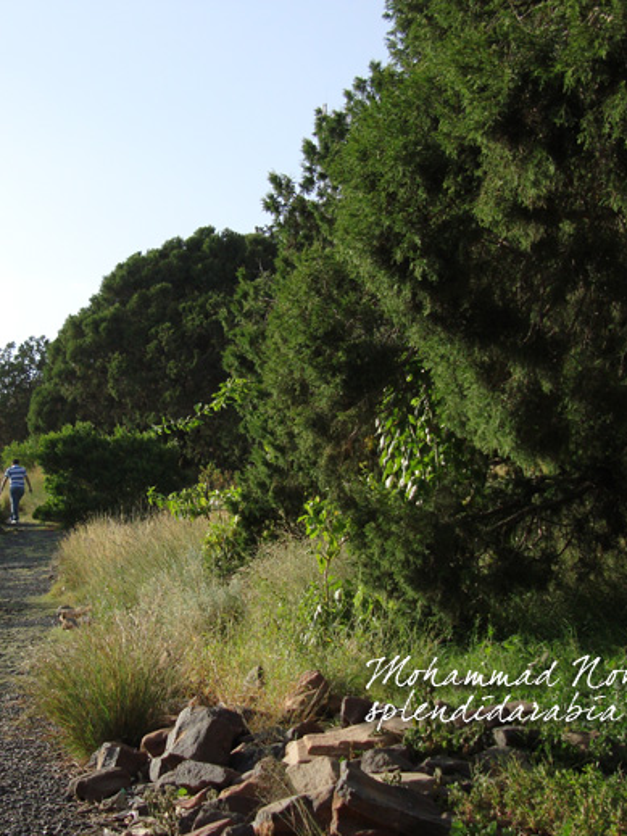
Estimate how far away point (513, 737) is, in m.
4.668
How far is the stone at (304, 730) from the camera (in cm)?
537.9
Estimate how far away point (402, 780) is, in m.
4.301
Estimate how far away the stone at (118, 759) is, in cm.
545.7
